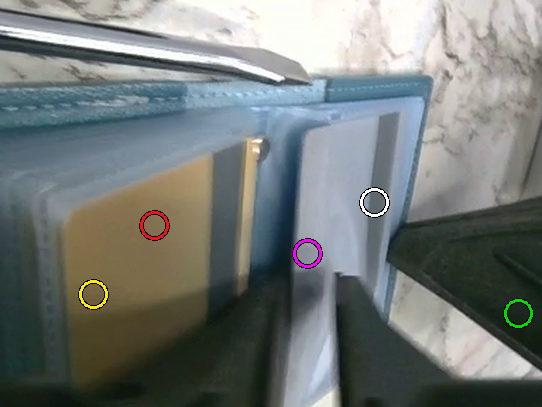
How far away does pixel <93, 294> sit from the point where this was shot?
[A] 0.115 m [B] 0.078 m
B
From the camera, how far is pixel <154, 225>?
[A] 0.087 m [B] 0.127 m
A
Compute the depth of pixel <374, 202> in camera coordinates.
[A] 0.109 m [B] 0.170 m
B
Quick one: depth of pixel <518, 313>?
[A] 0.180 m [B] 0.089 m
A
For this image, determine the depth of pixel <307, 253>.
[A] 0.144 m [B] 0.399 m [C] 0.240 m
A
